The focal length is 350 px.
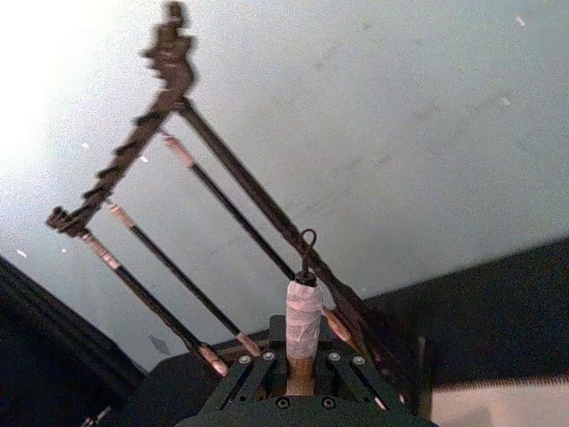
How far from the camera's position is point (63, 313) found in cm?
95.7

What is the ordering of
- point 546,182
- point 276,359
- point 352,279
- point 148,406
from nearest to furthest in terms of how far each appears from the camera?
point 276,359 → point 546,182 → point 352,279 → point 148,406

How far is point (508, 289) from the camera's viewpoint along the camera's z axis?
347mm

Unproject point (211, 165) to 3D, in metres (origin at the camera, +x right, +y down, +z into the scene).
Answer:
(-0.098, -0.066, 0.481)

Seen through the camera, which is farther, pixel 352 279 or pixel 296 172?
pixel 352 279

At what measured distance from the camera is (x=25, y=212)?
0.757 metres

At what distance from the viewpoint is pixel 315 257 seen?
0.907ft

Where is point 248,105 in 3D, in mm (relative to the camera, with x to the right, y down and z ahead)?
(-40, -126, 406)

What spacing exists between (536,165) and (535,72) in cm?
8.6

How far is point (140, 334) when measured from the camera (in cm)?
90.0

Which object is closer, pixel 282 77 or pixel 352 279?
pixel 282 77

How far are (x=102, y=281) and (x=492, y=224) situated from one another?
0.790 metres

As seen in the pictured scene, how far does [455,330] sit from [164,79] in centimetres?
35.0

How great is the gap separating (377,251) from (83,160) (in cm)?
49.1

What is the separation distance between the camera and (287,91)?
37.8 centimetres

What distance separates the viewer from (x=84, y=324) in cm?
97.2

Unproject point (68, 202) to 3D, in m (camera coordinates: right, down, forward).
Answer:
(-0.410, -0.022, 0.667)

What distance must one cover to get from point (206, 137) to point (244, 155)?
0.662ft

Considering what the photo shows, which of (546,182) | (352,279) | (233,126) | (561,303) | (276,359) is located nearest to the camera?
(276,359)

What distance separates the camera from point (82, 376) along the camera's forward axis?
3.124 ft

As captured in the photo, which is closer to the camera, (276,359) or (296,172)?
(276,359)

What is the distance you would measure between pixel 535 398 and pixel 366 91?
0.956 feet

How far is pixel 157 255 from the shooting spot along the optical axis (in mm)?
343
